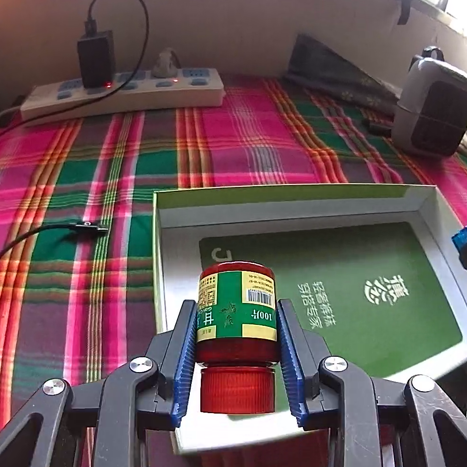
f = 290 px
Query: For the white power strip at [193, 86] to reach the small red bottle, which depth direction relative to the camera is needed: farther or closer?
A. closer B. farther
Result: A.
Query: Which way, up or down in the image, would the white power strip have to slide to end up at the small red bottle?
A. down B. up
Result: A.
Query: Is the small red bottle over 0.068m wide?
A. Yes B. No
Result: B.
